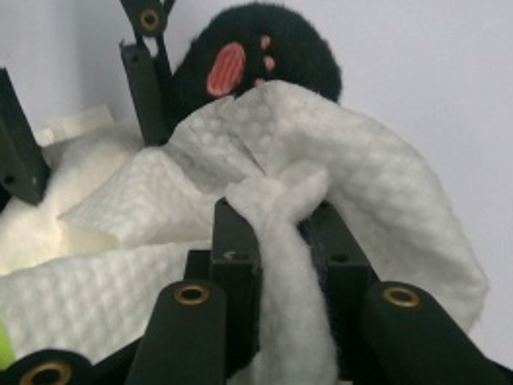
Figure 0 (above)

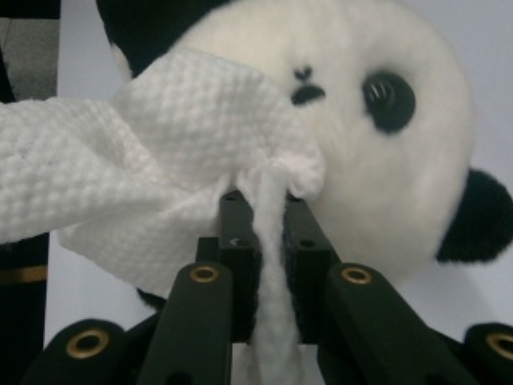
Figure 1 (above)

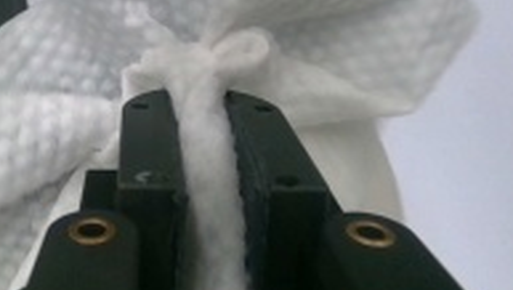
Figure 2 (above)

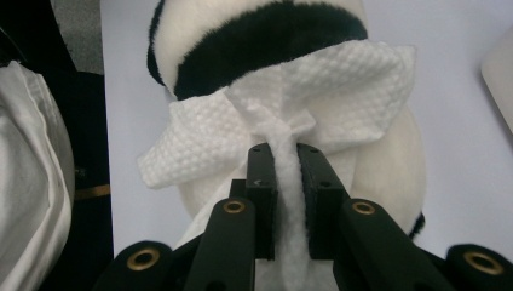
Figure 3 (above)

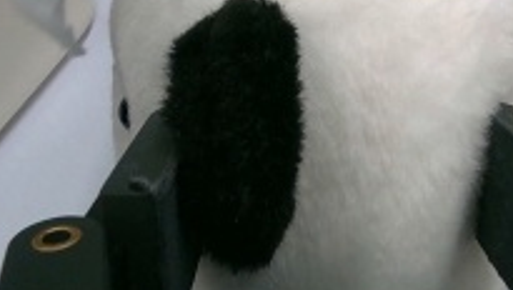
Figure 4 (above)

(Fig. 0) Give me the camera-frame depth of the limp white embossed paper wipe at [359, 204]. 0.095 m.
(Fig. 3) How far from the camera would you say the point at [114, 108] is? 0.243 m.
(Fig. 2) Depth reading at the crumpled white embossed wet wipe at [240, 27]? 0.104 m.
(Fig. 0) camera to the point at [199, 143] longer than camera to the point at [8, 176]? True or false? False.
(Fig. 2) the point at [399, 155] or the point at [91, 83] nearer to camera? The point at [91, 83].
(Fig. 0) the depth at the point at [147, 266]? 0.091 m.
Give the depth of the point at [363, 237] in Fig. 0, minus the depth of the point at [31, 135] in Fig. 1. 0.021 m.
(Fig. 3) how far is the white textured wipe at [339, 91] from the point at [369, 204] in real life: 0.050 m.
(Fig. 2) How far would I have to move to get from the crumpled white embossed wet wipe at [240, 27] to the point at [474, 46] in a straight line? 0.251 m.
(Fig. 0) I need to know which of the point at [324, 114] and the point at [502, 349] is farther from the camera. The point at [502, 349].
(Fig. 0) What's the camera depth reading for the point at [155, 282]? 0.091 m.
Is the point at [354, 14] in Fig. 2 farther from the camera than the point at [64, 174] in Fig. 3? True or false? False.
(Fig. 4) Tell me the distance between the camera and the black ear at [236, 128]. 0.083 m.
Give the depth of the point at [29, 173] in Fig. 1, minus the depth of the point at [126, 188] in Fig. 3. -0.131 m.
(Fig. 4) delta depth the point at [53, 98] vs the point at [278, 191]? 0.263 m.
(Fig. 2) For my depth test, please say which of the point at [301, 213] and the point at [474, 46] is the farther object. The point at [474, 46].
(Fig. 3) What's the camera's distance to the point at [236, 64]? 0.121 m.
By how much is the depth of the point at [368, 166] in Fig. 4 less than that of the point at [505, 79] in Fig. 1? 0.190 m.
